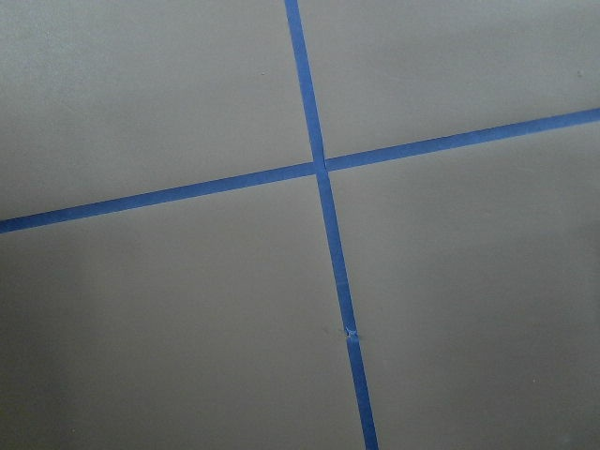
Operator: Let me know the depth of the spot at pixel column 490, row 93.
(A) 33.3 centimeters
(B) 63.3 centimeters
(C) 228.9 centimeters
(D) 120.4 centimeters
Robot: A
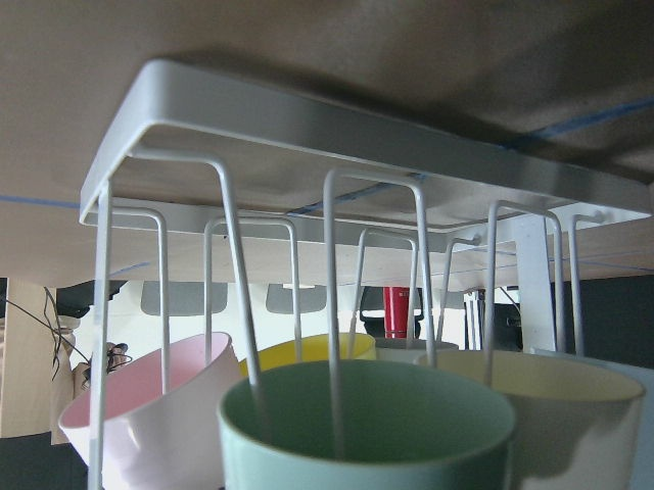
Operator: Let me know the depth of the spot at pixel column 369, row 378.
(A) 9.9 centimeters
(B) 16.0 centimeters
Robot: B
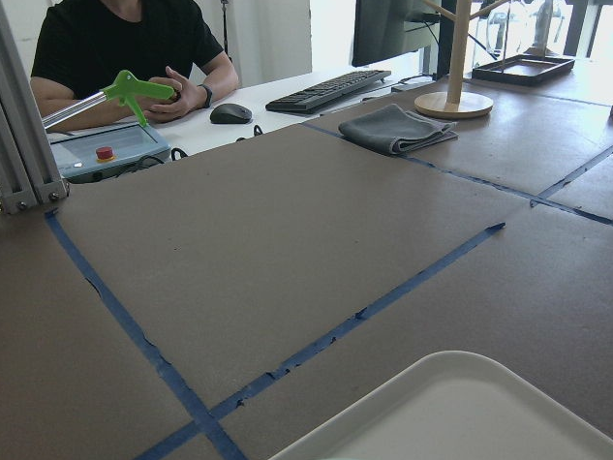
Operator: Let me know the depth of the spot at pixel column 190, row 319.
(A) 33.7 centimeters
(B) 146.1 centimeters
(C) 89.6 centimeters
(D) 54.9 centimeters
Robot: A
